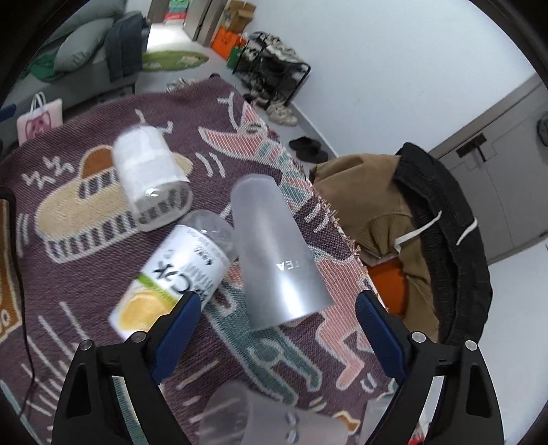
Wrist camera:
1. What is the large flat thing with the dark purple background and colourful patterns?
It is a patterned cloth covering the surface under the cups.
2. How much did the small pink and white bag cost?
Can't tell from the photo.
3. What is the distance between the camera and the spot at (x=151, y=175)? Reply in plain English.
Seen from the camera, the spot at (x=151, y=175) lies at a depth of 151 millimetres.
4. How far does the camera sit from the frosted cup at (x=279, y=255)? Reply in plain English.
The camera is separated from the frosted cup at (x=279, y=255) by 181 millimetres.
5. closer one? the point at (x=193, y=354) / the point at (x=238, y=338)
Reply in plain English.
Checking the point at (x=193, y=354) against the point at (x=238, y=338), the one with less depth is the point at (x=193, y=354).
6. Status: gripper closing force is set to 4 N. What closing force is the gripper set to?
The gripper's closing force is set to 4 N.
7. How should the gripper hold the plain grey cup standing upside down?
Grip it gently around its sides so that the thin wall doesn't get crushed.
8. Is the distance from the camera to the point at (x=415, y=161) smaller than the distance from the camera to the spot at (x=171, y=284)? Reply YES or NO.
NO.
